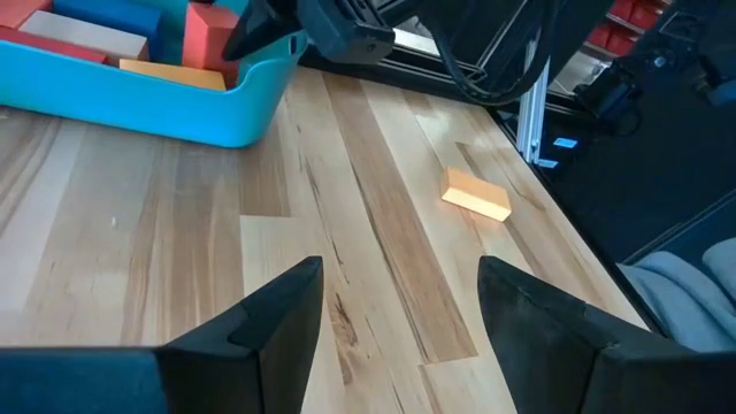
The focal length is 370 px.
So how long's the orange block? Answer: roughly 64 millimeters
